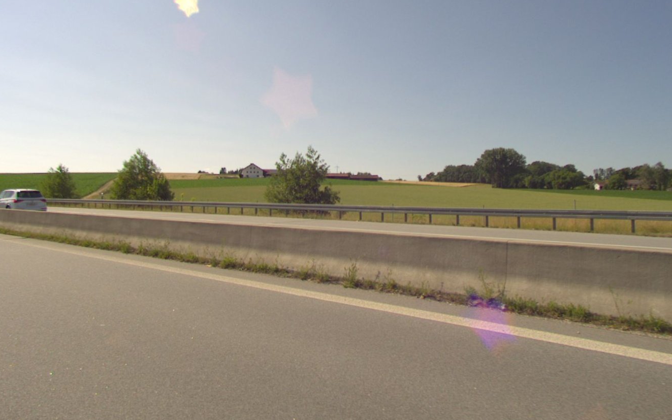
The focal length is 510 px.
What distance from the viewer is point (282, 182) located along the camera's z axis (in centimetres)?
3530

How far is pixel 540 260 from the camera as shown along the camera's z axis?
622cm

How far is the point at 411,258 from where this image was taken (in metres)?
7.39

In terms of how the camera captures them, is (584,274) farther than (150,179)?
No

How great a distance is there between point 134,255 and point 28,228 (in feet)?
25.3

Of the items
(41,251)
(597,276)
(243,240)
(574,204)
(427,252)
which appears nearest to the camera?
(597,276)

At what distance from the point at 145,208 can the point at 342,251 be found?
38227 mm

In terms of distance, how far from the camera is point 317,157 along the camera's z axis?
113 ft

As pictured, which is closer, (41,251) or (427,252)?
(427,252)

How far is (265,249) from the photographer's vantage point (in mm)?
9312

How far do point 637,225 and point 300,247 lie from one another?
54.1 ft

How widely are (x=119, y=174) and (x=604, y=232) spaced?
141 feet

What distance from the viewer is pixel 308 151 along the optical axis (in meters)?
34.2

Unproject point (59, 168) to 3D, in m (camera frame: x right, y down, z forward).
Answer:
(-32.51, -4.75, 58.65)

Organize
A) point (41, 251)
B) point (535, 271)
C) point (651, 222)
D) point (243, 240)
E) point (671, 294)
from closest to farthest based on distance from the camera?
point (671, 294)
point (535, 271)
point (243, 240)
point (41, 251)
point (651, 222)

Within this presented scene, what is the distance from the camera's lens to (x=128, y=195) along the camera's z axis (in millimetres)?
47707

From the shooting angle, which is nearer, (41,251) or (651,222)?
(41,251)

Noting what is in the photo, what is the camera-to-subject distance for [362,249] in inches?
311

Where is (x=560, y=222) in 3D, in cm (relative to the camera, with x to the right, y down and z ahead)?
(936, 49, 2144)

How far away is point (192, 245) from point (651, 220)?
50.7 ft

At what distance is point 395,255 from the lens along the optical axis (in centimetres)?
756

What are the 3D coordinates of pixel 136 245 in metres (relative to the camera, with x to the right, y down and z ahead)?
(-4.80, 0.82, 12.11)

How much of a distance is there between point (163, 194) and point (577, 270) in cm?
4395
